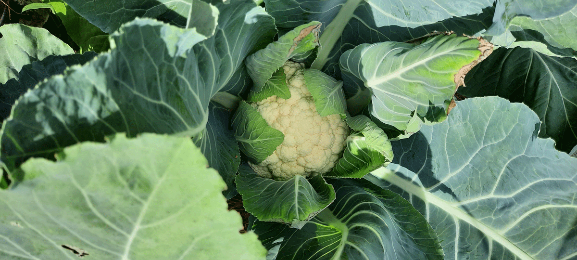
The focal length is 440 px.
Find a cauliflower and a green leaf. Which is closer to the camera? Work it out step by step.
Cauliflower: at (300, 132), depth ≈ 63.9 cm
Green leaf: at (409, 75), depth ≈ 51.3 cm
Comparison: 51.3 < 63.9
Closer to the camera: green leaf
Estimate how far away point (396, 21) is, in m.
0.602
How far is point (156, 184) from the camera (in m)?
0.338
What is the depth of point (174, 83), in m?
0.429
